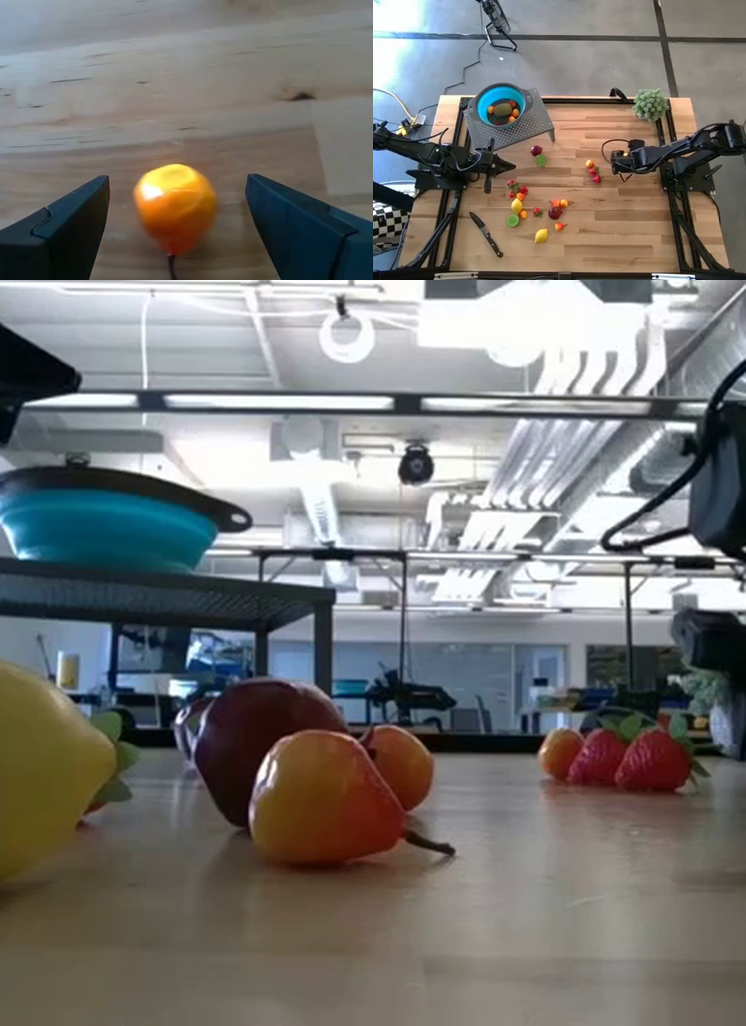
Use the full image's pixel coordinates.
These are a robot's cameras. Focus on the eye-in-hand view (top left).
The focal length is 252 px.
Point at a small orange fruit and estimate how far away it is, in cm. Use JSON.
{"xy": [175, 209], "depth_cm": 9.1}
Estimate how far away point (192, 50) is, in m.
0.135
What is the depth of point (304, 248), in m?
0.070
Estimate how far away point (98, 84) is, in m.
0.135
